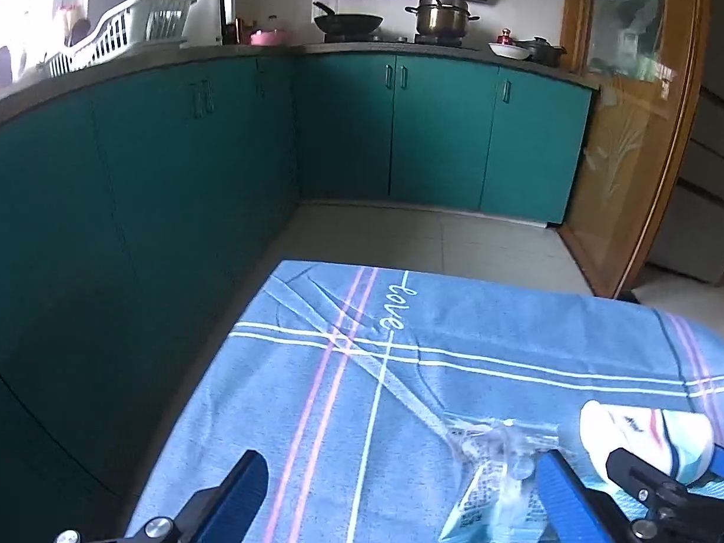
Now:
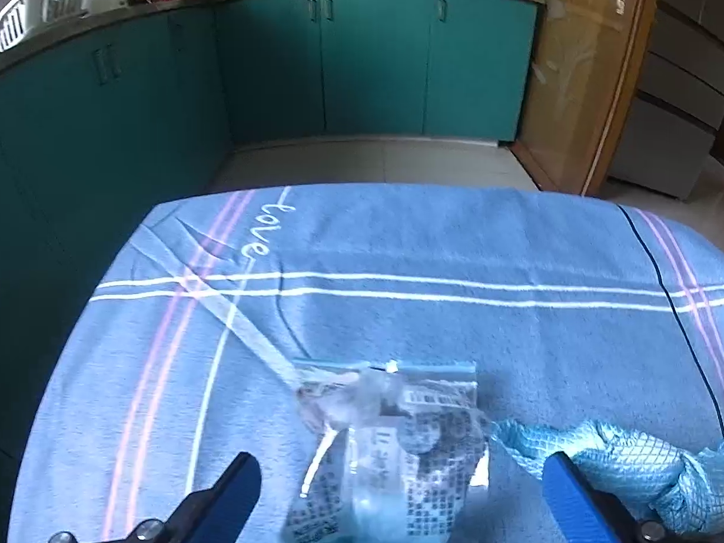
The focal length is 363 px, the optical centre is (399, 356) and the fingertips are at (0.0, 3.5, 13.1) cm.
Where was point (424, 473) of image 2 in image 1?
[524, 491]
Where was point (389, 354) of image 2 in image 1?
[500, 414]
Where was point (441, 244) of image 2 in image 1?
[528, 338]
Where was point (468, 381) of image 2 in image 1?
[552, 436]
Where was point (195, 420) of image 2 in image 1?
[361, 446]
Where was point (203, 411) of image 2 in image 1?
[368, 441]
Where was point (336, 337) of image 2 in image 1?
[464, 399]
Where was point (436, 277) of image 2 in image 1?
[526, 364]
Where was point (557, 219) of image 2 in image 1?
[608, 322]
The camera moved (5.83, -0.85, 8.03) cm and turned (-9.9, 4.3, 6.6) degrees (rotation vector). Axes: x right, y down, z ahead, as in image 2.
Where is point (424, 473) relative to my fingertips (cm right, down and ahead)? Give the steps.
In image 1: (524, 491)
Lens distortion: too large to triangulate
Estimated depth ≈ 10.8 cm
Right of the camera = (x − centre x) × depth / focal length = (424 − 399) × 10.8 / 363 = 0.7 cm
Down from the camera = (y − centre y) × depth / focal length = (473 − 356) × 10.8 / 363 = 3.5 cm
From the fingertips = (right, down, depth) − fingertips = (0.7, 3.5, 10.8) − (0.0, 3.5, 13.1) = (0.7, 0.0, -2.3) cm
Between the fingers? yes
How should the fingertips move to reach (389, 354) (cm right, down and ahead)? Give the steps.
In image 1: (500, 414)
Lens distortion: small
Without the rotation = (500, 414) rotated by (9.9, -4.3, -6.6) degrees = (473, 340)
Parallax in x = 473 − 389 = 84 px
Pixels from centre = 473 − 399 = 74 px
Depth = (focal length × move right − pixels from centre × move ahead) / parallax = (363 × 5.83 − 74 × 8.03) / 84 = (2116.29 − 594.22) / 84 = 1522.07 / 84 = 18.1 cm
Right of the camera = (x − centre x) × depth / focal length = (389 − 399) × 18.1 / 363 = -0.5 cm
Down from the camera = (y − centre y) × depth / focal length = (354 − 356) × 18.1 / 363 = -0.1 cm
From the fingertips = (right, down, depth) − fingertips = (-0.5, -0.1, 18.1) − (0.0, 3.5, 13.1) = (-0.5, -3.6, 5.0) cm
Between the fingers? no
